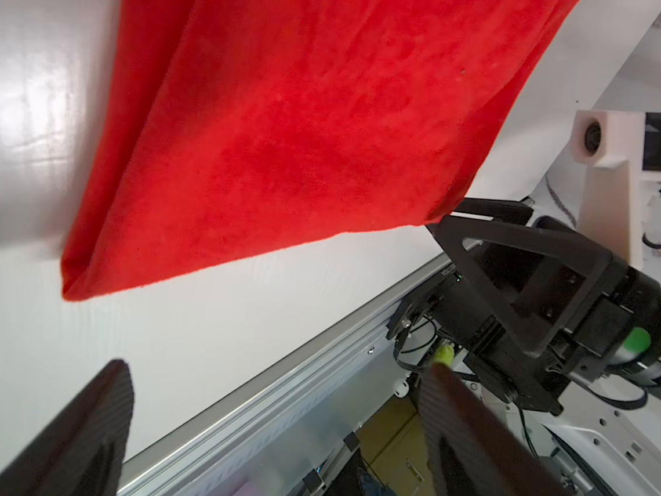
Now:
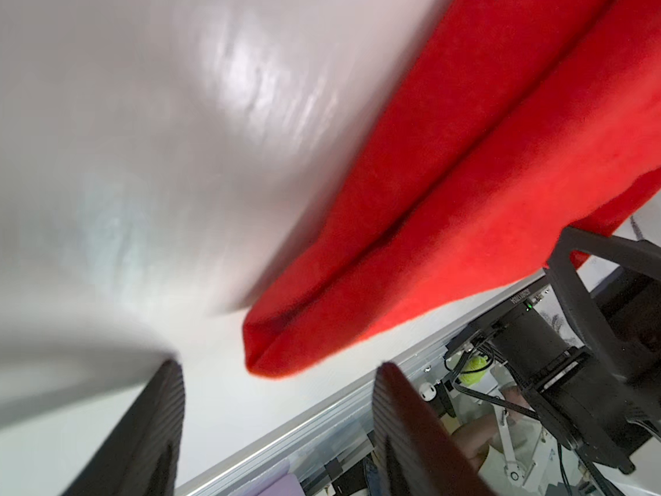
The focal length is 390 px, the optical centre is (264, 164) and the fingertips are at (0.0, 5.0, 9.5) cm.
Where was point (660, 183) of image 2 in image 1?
[490, 136]
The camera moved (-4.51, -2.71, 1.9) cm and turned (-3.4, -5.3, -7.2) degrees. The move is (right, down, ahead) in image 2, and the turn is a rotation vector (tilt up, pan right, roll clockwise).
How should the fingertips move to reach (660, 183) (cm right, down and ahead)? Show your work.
In image 1: (490, 136)
Lens distortion: small
Without the rotation = (490, 136) rotated by (3.4, 5.3, 7.2) degrees = (545, 143)
Shift in x = 545 - 660 = -115 px
Pixels from centre = 545 - 264 = 281 px
Depth = (focal length * move right - pixels from centre * move ahead) / shift = (390 * (-4.51) - 281 * 1.9) / (-115) = (-1758.9 - 533.9) / (-115) = -2292.8 / (-115) = 19.9 cm
Right of the camera = (x - centre x) * depth / focal length = (660 - 264) * 19.9 / 390 = 20.2 cm
Down from the camera = (y - centre y) * depth / focal length = (183 - 164) * 19.9 / 390 = 1.0 cm
From the fingertips = (right, down, depth) - fingertips = (20.2, 1.0, 19.9) - (0.0, 5.0, 9.5) = (20.2, -4.0, 10.4) cm
Between the fingers? no
